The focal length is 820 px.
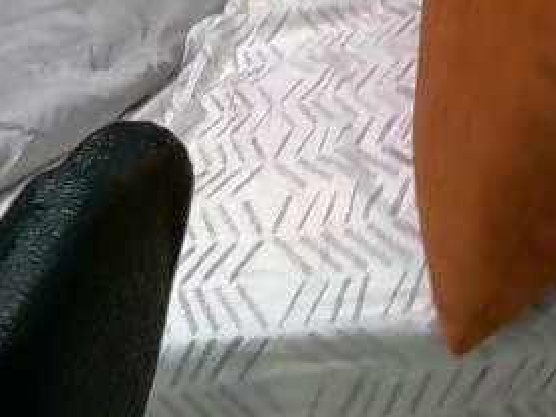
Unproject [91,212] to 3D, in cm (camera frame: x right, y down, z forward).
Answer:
(-1.7, 0.0, 7.7)

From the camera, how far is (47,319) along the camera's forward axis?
6.8cm

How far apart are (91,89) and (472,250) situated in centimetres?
44.0

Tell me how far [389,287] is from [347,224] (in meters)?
0.057

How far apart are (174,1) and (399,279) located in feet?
1.567

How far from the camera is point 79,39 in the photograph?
879 millimetres

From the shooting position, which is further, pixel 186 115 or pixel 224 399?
pixel 186 115

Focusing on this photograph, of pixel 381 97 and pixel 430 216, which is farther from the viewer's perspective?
pixel 381 97

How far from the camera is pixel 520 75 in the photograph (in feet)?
1.144

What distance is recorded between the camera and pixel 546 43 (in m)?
0.331

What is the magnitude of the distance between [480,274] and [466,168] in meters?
0.055

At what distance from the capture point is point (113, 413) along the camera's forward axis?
0.080m

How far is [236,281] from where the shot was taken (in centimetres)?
54.5

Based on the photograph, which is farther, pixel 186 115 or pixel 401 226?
pixel 186 115

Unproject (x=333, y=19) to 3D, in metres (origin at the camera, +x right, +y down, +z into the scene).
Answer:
(0.052, -0.178, 0.757)

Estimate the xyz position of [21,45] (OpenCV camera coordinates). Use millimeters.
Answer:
(-279, -180, 917)

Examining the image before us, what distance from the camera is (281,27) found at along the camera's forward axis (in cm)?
77.5

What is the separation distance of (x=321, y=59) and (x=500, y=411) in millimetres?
339

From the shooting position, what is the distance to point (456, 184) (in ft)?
1.344

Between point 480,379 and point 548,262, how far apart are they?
12.0 centimetres

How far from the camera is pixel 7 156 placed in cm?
70.5
